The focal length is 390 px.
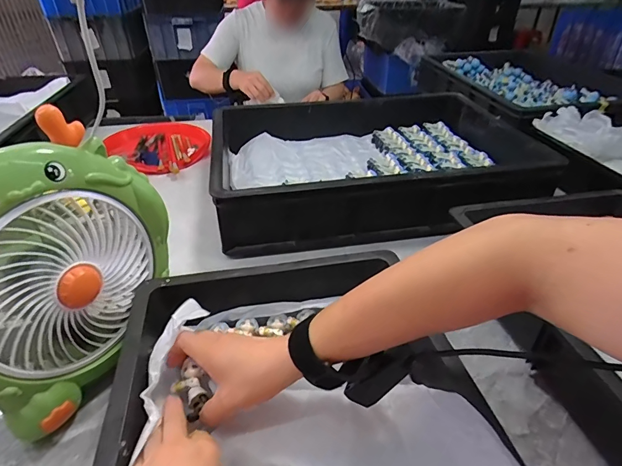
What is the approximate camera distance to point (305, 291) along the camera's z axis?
53.2 centimetres

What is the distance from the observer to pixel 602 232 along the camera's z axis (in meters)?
0.236

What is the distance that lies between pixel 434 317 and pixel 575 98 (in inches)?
28.73

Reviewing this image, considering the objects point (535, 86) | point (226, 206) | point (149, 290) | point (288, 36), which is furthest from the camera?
point (288, 36)

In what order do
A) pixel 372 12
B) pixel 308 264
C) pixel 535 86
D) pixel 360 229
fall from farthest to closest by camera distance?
pixel 372 12
pixel 535 86
pixel 360 229
pixel 308 264

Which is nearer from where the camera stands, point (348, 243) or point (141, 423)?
point (141, 423)

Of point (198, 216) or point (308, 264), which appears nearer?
point (308, 264)

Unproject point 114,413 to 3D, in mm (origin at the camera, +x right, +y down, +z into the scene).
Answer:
(-162, 149, 325)

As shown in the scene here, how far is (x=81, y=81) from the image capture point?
101.8 centimetres

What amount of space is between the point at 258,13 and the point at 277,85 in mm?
209

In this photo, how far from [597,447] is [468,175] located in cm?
36.8

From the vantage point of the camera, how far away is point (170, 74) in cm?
202.4

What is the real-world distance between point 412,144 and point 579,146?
0.984ft

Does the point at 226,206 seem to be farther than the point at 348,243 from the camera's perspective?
No

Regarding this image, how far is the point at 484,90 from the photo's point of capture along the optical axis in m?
0.861

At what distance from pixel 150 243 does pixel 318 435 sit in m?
0.282

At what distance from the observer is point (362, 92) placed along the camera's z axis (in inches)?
78.00

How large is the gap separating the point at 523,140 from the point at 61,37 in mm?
2174

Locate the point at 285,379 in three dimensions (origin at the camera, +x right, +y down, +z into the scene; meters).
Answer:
(-0.022, 0.124, 0.333)

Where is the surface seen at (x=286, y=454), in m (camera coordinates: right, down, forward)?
(-0.021, 0.185, 0.328)

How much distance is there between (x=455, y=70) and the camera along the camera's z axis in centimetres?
104.7

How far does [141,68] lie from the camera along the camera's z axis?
2069 mm

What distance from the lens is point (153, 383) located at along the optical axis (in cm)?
35.7
